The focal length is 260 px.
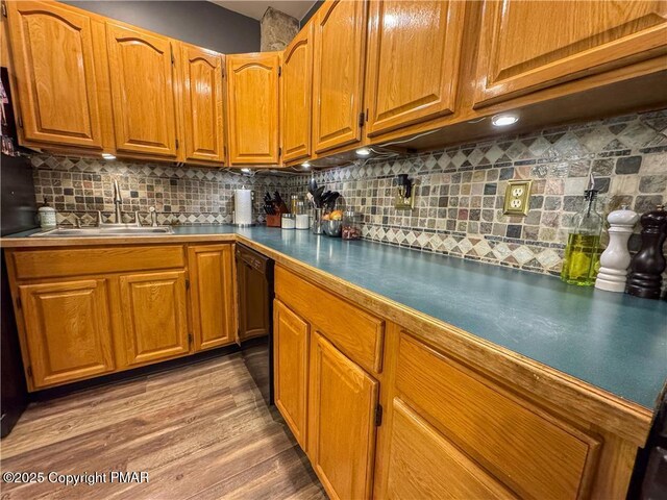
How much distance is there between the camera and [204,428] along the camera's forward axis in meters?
1.27

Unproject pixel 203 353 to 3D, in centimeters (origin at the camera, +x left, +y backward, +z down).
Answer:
(91, -184, 72)

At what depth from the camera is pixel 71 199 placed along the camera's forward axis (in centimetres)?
176

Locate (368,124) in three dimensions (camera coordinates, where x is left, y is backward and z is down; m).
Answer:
(-0.15, -1.10, -0.52)

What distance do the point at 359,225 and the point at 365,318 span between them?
1.04 metres

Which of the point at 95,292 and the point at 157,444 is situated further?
the point at 95,292

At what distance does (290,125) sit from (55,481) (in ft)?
6.52

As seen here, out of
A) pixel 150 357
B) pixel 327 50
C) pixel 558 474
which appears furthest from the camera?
pixel 150 357

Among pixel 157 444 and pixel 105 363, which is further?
pixel 105 363

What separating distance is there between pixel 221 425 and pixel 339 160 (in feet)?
5.12

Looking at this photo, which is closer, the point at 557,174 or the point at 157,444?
the point at 557,174

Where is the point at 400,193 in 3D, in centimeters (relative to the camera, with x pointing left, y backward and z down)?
(-35, -136, -29)

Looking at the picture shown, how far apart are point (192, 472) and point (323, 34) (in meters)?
2.06

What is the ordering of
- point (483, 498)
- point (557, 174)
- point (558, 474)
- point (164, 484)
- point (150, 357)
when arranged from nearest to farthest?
point (558, 474) → point (483, 498) → point (557, 174) → point (164, 484) → point (150, 357)

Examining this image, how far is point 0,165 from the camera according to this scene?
4.31ft

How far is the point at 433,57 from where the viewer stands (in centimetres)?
82

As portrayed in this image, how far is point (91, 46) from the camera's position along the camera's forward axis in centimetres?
149

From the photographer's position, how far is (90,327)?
4.70ft

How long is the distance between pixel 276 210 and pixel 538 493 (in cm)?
215

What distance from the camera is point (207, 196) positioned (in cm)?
220

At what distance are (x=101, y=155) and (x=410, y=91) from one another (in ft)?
6.15

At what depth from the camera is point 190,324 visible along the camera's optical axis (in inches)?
67.1

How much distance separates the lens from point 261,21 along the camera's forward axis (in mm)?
2133
